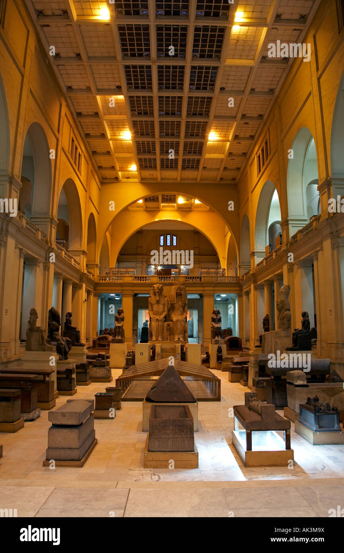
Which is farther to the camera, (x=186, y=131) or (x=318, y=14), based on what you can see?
(x=186, y=131)

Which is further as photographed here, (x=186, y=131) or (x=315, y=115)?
(x=186, y=131)

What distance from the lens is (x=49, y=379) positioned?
831cm

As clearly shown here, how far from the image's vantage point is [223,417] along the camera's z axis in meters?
7.62

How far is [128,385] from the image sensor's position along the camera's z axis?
37.1ft

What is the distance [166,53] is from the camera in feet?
50.9

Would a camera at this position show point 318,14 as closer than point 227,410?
No

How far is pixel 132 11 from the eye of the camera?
13.5m

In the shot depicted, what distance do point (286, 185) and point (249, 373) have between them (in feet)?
29.4

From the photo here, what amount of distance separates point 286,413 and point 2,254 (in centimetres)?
908

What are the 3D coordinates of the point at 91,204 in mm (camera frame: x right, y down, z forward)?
(-5466, -4848, 24344)

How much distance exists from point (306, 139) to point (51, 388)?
13.8 metres

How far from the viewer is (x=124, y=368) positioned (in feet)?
47.7

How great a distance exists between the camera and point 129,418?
7.42 metres

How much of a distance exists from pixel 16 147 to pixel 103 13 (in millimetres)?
6552

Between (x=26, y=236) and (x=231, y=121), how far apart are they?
13.1m

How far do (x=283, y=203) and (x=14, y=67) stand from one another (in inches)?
461

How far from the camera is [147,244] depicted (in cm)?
3759

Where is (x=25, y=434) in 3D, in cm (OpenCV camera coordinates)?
(-253, 273, 623)

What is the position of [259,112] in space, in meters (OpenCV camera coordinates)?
(4.69, -8.78, 19.30)

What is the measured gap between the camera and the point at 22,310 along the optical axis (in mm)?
14625

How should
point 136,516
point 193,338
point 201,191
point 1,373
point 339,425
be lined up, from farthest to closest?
point 193,338
point 201,191
point 1,373
point 339,425
point 136,516

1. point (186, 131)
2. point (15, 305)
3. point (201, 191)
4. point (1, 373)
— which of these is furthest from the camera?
point (201, 191)
